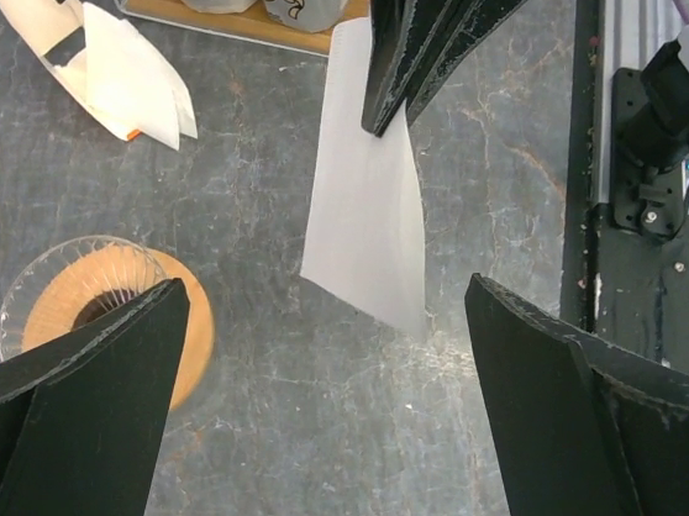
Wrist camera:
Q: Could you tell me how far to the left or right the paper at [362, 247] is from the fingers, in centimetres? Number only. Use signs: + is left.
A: -1.1
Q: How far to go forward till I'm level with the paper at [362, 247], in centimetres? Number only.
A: 2.2
